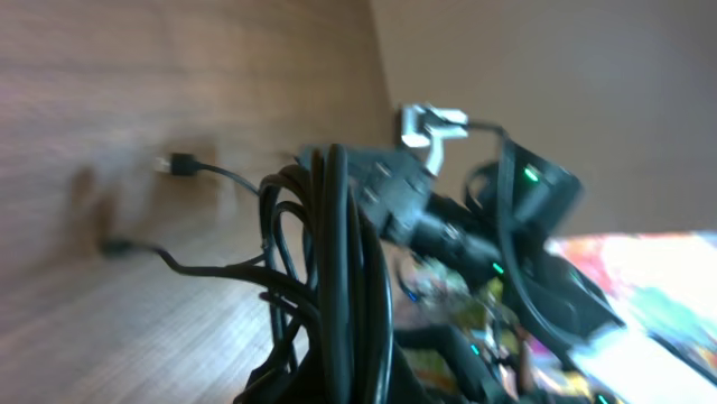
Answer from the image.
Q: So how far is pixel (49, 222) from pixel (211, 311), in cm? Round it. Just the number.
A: 14
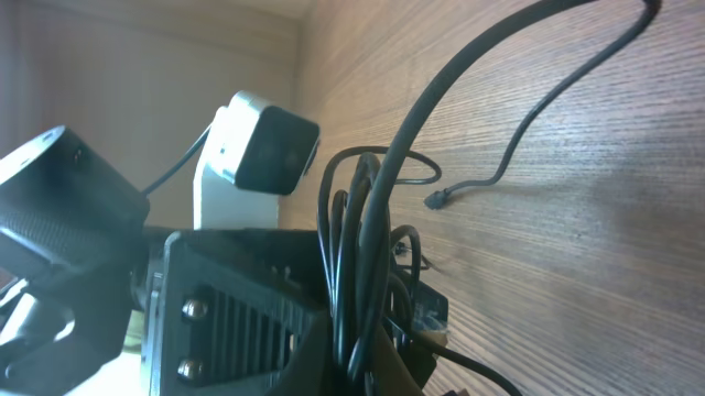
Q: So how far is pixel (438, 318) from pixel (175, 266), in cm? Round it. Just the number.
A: 12
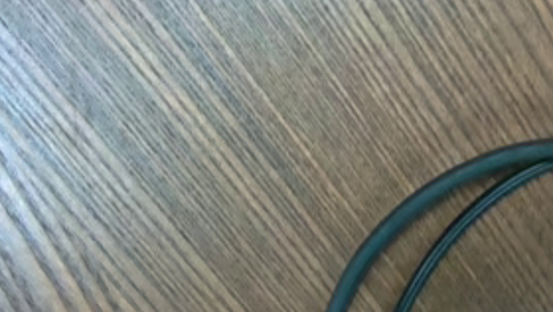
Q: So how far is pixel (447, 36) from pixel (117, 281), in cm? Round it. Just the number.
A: 10
